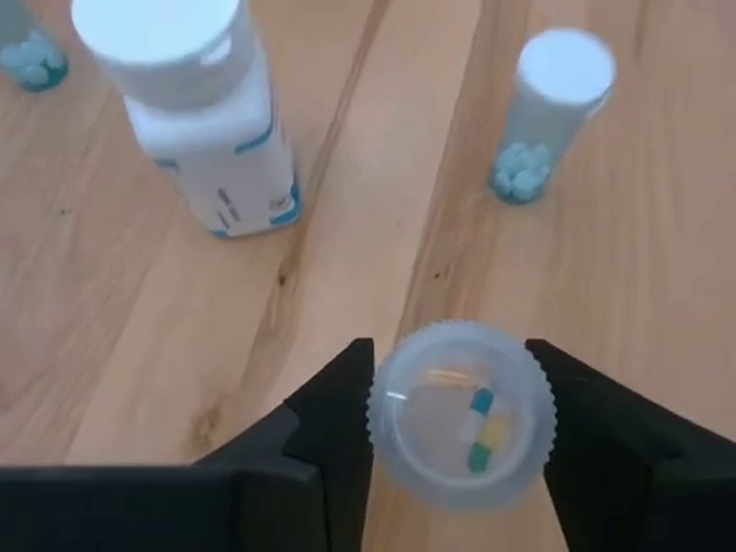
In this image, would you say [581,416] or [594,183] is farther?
[594,183]

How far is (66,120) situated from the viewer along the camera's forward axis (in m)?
0.206

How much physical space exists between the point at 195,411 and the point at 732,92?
0.246 meters

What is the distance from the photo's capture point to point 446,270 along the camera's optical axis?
179mm

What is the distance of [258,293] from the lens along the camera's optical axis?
179 millimetres

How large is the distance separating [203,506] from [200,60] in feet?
0.343

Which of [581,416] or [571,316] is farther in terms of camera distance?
[571,316]

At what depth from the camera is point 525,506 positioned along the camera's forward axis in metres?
0.153

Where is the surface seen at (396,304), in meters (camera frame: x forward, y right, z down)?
(0.176, 0.010, 0.010)

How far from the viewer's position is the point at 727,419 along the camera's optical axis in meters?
0.158

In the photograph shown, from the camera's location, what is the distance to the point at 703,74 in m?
0.203

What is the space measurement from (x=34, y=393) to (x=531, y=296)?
173 millimetres

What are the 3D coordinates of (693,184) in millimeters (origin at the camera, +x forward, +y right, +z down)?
(186, 128, -36)

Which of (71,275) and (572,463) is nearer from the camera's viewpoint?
(572,463)

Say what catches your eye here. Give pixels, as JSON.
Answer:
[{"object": "clear white-capped pill bottle", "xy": [462, 414]}]

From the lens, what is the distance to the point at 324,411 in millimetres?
73

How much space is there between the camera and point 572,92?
13.0cm
